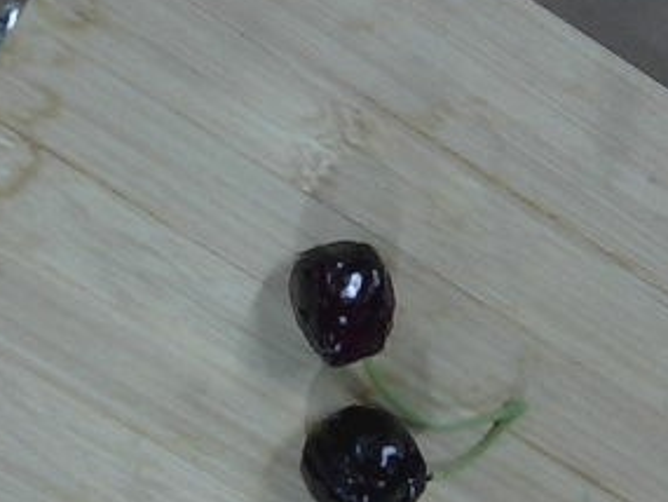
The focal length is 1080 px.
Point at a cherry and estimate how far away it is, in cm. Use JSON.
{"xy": [341, 280], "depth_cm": 22.4}
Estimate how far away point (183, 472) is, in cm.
25.0
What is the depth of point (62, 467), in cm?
24.8
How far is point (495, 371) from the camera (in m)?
0.25
